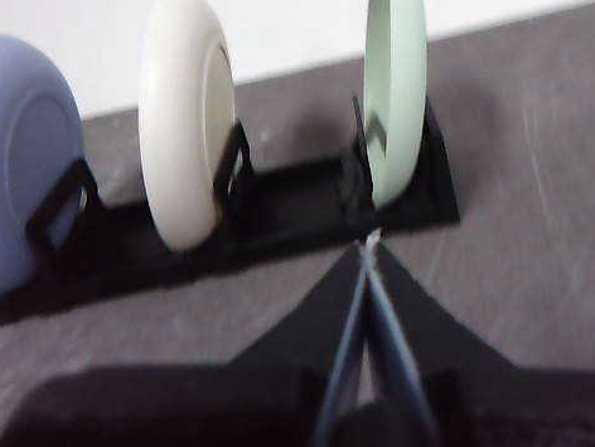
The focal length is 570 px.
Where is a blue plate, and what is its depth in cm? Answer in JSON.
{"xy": [6, 162], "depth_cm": 39.2}
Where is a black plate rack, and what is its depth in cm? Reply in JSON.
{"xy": [271, 212], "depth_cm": 48.9}
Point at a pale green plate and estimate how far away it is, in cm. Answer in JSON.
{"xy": [393, 72], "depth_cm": 33.7}
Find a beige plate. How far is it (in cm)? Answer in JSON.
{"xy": [184, 135], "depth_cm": 35.3}
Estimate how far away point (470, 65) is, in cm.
69.3
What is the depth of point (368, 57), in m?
0.504
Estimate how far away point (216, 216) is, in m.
0.413
